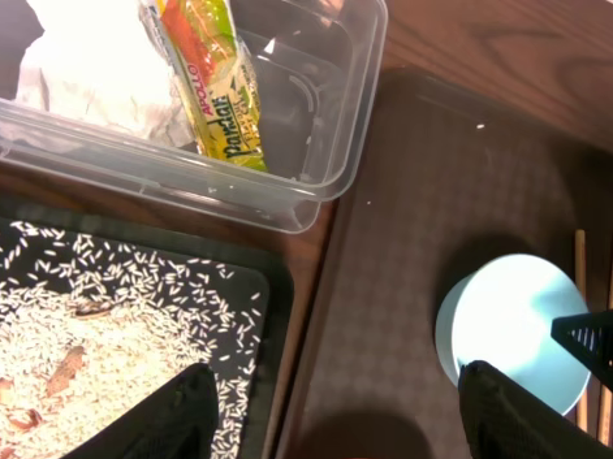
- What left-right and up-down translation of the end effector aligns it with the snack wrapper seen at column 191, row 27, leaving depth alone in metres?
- Left by 0.088 m / up by 0.073 m.
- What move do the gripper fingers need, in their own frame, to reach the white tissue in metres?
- Left by 0.157 m / up by 0.046 m / forward by 0.222 m.
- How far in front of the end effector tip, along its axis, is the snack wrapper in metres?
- 0.216 m.
